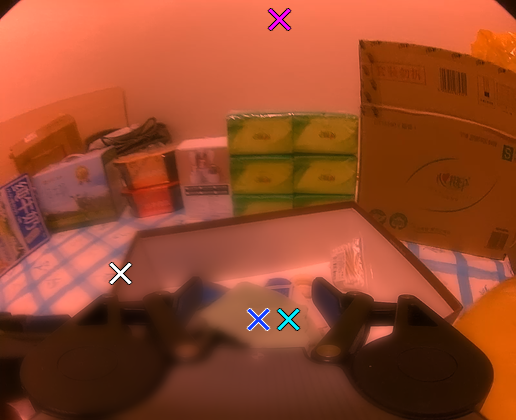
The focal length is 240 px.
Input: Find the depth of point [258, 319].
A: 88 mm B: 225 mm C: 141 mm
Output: B
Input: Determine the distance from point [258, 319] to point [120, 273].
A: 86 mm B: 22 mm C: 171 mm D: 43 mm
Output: C
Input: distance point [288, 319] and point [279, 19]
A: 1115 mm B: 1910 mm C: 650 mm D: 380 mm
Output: A
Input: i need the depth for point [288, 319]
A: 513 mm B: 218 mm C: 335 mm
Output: B
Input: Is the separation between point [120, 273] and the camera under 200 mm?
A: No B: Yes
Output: A
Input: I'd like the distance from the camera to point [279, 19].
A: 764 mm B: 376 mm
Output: A
